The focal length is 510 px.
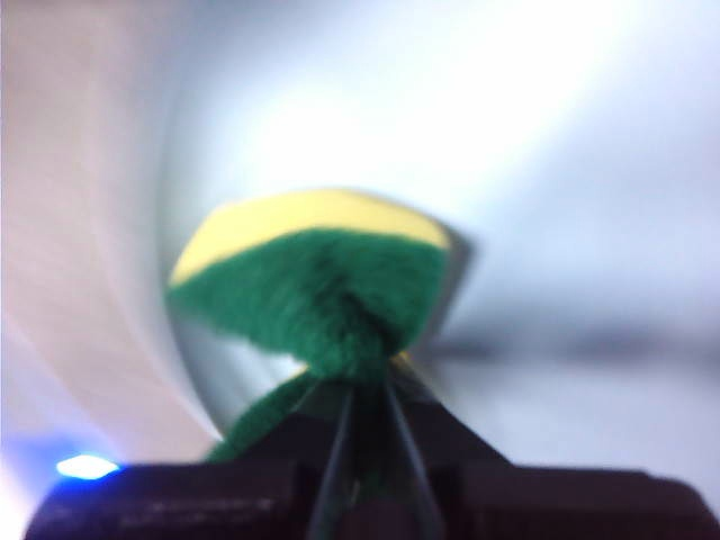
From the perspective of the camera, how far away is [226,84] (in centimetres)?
17.9

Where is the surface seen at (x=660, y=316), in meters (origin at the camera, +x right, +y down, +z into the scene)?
(0.096, 0.016, 0.167)

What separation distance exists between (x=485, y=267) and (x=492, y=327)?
0.074 ft

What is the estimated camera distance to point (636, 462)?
0.595 ft

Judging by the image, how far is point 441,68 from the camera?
0.512ft

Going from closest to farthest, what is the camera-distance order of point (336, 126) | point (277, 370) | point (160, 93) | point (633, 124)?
point (633, 124), point (336, 126), point (160, 93), point (277, 370)

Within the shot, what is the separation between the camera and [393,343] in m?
0.16

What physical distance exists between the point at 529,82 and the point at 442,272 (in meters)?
0.06

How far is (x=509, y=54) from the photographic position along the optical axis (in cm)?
15.0

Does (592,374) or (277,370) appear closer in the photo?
(592,374)

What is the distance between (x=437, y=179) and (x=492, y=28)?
0.05 metres

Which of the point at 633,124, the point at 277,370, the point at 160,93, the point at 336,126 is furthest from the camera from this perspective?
the point at 277,370

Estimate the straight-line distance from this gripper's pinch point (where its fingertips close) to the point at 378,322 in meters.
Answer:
0.02

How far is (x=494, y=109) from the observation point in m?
0.16

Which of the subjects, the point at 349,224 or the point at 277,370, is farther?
the point at 277,370

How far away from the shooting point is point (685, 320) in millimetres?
166

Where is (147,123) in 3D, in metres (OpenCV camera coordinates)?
(-0.088, -0.058, 0.202)

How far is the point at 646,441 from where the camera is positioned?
17.8 centimetres

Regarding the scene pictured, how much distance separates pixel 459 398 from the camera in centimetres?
18.9

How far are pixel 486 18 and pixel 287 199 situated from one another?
0.282 ft

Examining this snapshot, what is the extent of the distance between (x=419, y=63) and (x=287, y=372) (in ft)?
0.46

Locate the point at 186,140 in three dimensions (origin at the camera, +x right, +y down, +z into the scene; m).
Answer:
(-0.069, -0.049, 0.194)

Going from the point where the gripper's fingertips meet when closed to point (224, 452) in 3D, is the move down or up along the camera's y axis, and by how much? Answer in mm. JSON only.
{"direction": "down", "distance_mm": 21}

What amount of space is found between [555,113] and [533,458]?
123mm

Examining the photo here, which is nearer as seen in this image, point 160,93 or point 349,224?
point 349,224

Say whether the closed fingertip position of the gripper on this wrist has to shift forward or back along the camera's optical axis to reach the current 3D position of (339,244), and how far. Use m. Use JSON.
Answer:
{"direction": "forward", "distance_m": 0.030}

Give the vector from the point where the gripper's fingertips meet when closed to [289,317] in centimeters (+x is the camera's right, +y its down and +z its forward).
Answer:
(-2.3, -1.1, 1.6)
